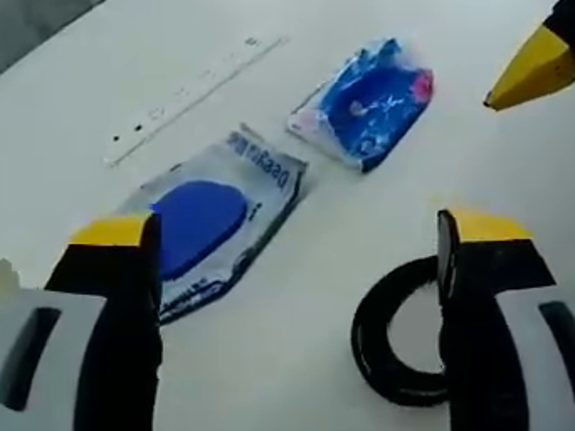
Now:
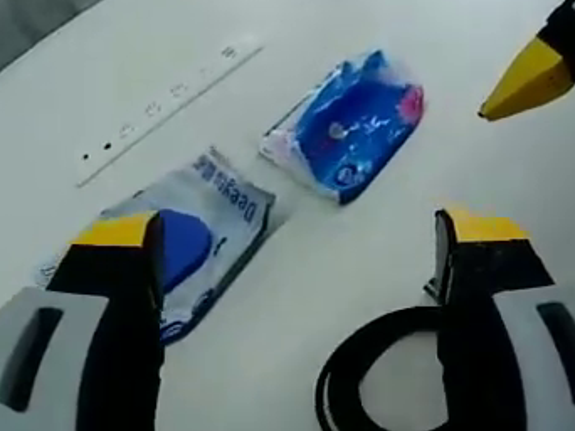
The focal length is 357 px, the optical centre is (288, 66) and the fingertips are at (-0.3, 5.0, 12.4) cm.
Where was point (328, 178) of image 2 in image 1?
[353, 149]
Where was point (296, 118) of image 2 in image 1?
[320, 98]
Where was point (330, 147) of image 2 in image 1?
[352, 122]
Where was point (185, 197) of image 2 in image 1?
[220, 170]
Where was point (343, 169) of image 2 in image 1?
[365, 141]
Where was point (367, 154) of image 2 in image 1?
[384, 128]
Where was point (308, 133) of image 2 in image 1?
[334, 109]
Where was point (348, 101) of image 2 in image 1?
[367, 83]
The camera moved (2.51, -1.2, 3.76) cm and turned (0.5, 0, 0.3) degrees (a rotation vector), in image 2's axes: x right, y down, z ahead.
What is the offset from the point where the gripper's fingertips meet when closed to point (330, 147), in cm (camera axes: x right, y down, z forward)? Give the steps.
Same point in image 1: (352, 122)
Lens distortion: small
With the camera's turn undone = (352, 122) rotated by (-0.5, 0, -0.3) degrees = (352, 125)
Shift in x = 352 - 330 = 22 px
Pixels from centre = 352 - 288 = 64 px
Depth = (focal length * move right - pixels from centre * move ahead) / shift = (357 * 2.51 - 64 * 3.76) / 22 = (896.07 - 240.64) / 22 = 655.43 / 22 = 29.8 cm
Right of the camera = (x - centre x) * depth / focal length = (330 - 288) * 29.8 / 357 = 3.5 cm
Down from the camera = (y - centre y) * depth / focal length = (147 - 66) * 29.8 / 357 = 6.8 cm
From the fingertips = (right, down, depth) - fingertips = (3.5, 6.8, 29.8) - (-0.3, 5.0, 12.4) = (3.8, 1.8, 17.4) cm
Is that point where the fingertips would close? no
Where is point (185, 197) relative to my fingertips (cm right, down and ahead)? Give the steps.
Same point in image 1: (220, 170)
Lens distortion: too large to triangulate
Depth ≈ 28.4 cm
Right of the camera ≈ -8.9 cm
Down from the camera ≈ 11.3 cm
From the fingertips = (right, down, depth) - fingertips = (-8.9, 11.3, 28.4) - (-0.3, 5.0, 12.4) = (-8.6, 6.3, 16.0) cm
Is that point where the fingertips would close? no
